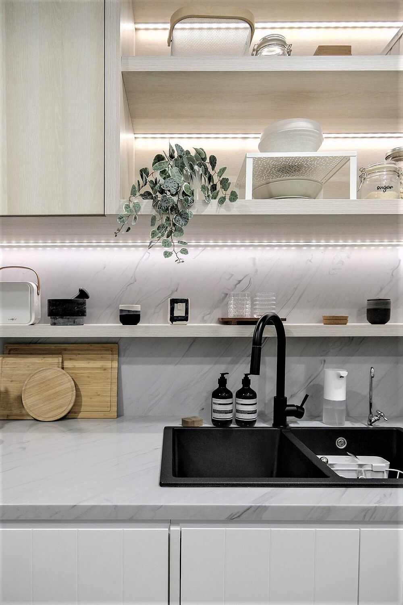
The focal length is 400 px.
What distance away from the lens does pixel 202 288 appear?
62.8 inches

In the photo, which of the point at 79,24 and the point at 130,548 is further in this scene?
the point at 79,24

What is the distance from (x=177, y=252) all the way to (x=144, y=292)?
0.20m

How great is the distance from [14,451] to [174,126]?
49.3 inches

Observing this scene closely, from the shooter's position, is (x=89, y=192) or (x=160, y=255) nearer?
(x=89, y=192)

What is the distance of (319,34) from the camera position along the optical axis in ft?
5.19

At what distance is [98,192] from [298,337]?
917 mm

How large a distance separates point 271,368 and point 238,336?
0.91ft

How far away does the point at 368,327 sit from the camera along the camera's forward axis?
1430mm

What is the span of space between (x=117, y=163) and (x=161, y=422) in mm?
909

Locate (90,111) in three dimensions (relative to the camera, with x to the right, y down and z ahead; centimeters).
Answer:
(-34, -59, 124)

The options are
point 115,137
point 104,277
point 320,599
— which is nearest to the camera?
point 320,599

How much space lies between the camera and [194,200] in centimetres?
123

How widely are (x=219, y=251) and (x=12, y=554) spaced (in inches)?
45.1

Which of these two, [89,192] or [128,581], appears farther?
[89,192]

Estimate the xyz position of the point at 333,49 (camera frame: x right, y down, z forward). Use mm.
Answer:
(442, -845, 1344)

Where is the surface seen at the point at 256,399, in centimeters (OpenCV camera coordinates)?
(20, 35, 144)

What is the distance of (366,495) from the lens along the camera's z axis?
0.93 metres

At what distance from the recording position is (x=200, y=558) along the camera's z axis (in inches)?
34.3

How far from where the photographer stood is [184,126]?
60.9 inches

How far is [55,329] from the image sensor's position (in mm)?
1389

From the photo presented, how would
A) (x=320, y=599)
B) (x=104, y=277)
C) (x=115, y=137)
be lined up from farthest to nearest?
1. (x=104, y=277)
2. (x=115, y=137)
3. (x=320, y=599)

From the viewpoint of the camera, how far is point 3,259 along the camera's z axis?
1.59m
